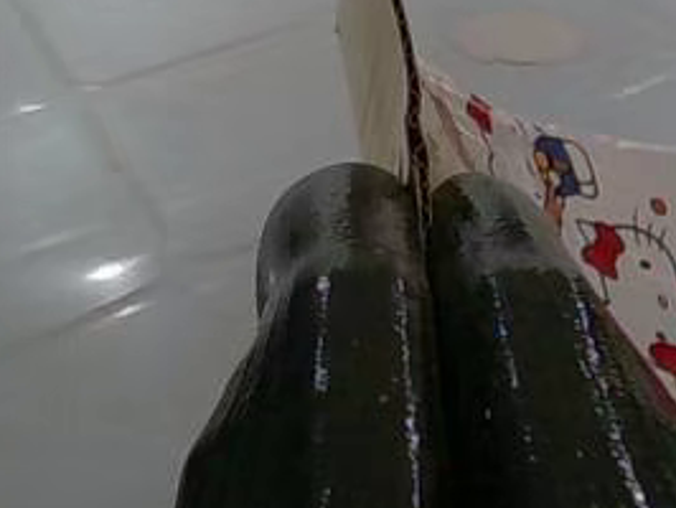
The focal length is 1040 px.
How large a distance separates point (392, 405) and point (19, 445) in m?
0.152

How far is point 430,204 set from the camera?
0.096 m

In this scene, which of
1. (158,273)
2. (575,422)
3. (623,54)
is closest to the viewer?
(575,422)

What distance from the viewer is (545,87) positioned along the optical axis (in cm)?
33.5

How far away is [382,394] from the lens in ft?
0.217

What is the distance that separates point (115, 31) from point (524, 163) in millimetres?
254

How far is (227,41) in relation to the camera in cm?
36.4

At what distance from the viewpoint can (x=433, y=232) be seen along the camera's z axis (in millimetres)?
89

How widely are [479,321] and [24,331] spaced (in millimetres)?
175

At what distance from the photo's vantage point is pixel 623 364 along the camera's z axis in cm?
7.0

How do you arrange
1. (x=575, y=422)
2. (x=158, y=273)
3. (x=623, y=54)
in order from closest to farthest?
(x=575, y=422) → (x=158, y=273) → (x=623, y=54)

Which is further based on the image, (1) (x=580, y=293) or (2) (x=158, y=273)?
(2) (x=158, y=273)

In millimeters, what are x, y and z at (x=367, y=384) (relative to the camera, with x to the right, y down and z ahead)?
(2, 8, 66)

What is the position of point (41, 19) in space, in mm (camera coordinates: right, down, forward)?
(-112, -89, 382)

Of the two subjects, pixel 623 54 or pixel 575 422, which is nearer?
pixel 575 422

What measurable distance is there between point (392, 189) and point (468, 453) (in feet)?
0.116

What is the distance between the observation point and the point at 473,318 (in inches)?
2.88

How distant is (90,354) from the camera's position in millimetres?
223

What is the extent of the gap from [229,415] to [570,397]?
0.022m

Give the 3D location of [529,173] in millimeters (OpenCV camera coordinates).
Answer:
(28, -12, 151)

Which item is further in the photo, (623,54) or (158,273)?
(623,54)

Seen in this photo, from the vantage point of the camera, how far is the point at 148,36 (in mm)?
366

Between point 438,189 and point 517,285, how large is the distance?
0.027m
